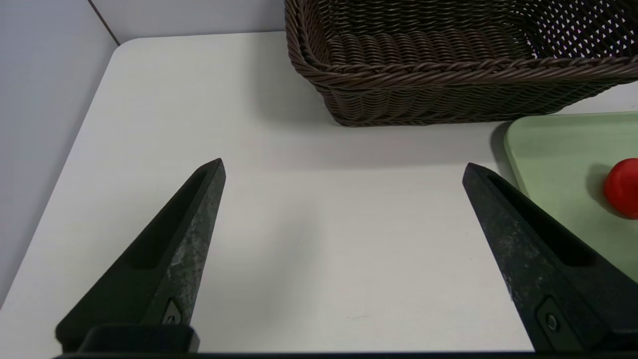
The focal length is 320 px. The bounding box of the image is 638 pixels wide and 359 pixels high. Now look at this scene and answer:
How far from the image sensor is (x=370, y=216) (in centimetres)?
27.7

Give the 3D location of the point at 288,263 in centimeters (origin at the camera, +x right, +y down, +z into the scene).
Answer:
(-2.4, 6.5, 25.9)

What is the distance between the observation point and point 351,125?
324mm

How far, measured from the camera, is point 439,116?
311 millimetres

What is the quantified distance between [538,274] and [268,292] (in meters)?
0.20

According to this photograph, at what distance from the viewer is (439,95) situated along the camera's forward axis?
268mm

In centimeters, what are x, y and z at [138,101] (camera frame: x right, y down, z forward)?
(-20.0, -8.9, 35.5)

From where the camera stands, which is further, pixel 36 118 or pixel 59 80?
pixel 59 80

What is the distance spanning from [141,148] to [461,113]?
1.039 feet

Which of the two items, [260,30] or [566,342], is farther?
[260,30]

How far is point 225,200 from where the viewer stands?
11.40 inches

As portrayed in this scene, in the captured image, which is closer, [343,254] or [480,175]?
[480,175]

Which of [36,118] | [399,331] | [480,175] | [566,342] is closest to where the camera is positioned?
[566,342]

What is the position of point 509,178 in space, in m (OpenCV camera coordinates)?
(0.175, -0.003, 0.292)

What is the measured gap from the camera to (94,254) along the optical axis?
26.9cm

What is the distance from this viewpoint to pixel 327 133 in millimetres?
323

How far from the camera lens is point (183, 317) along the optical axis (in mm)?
82

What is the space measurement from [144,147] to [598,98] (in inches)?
18.69

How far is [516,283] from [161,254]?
9.5cm

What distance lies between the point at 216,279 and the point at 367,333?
123mm

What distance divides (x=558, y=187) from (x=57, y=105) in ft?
1.58

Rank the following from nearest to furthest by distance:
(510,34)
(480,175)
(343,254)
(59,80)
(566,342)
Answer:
(566,342) < (480,175) < (343,254) < (59,80) < (510,34)

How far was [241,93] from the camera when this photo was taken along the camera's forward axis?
356mm
